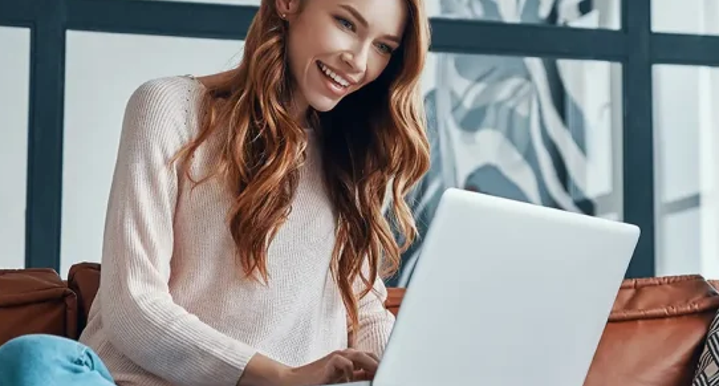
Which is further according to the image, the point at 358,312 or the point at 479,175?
the point at 479,175

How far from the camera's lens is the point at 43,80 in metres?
2.91

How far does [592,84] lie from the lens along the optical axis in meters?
3.16

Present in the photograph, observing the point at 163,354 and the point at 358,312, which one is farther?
the point at 358,312

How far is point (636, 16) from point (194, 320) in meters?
1.78

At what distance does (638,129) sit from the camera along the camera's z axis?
3141 mm

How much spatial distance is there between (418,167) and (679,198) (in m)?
1.31

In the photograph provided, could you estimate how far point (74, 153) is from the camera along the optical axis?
294 cm

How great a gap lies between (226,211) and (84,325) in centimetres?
39

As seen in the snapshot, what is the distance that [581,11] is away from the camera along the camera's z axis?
319 cm

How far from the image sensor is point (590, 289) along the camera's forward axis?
1.58 m

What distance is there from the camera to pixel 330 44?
1.93 m

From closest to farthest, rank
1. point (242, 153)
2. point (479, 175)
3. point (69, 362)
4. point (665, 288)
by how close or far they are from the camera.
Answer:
point (69, 362)
point (242, 153)
point (665, 288)
point (479, 175)

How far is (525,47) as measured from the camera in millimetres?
3131

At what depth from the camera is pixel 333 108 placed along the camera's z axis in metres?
2.09

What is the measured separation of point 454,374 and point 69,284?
88 centimetres

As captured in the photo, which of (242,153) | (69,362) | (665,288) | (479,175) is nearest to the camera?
(69,362)

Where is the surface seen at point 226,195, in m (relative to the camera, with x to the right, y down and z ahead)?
(-0.19, 0.00, 1.89)

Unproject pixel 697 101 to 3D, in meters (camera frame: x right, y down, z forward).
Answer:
(0.82, -0.22, 3.19)

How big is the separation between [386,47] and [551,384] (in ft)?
2.08

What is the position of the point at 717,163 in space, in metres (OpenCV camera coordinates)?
(0.88, -0.07, 3.21)

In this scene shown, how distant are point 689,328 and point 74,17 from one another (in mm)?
1525

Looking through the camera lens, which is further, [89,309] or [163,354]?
[89,309]
